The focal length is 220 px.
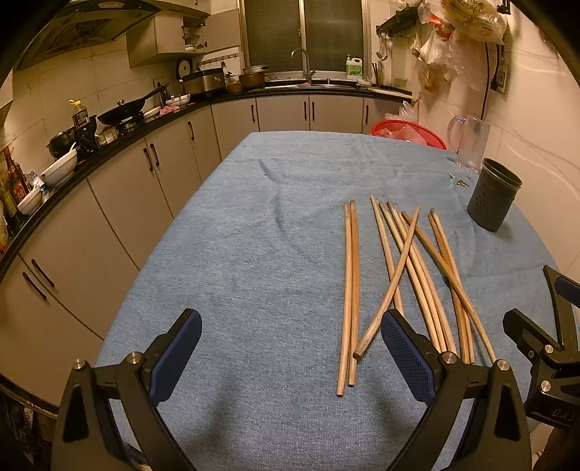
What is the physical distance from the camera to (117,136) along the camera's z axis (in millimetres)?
711

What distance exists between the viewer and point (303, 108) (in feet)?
4.242

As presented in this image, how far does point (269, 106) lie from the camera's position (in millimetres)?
1311

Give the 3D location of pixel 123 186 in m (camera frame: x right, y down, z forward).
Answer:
(-0.719, -0.273, 0.741)

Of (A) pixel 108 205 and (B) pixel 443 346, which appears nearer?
(B) pixel 443 346

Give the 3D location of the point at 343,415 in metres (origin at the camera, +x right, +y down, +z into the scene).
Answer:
(0.039, 0.118, 0.122)

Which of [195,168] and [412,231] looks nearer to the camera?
[412,231]

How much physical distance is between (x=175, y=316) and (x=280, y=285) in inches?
4.19

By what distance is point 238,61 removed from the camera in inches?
56.50

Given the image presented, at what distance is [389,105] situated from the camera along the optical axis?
115.2cm

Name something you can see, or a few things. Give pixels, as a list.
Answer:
- dark perforated utensil holder (494, 195)
- clear jug (469, 139)

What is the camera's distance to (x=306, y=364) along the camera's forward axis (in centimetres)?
15.4

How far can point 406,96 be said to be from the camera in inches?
40.85

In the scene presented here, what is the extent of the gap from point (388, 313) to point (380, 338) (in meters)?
0.083

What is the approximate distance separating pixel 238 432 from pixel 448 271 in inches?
9.71

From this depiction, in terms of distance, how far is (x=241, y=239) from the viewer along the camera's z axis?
0.839 feet

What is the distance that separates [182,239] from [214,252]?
0.183 feet

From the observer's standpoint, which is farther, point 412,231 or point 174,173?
point 174,173
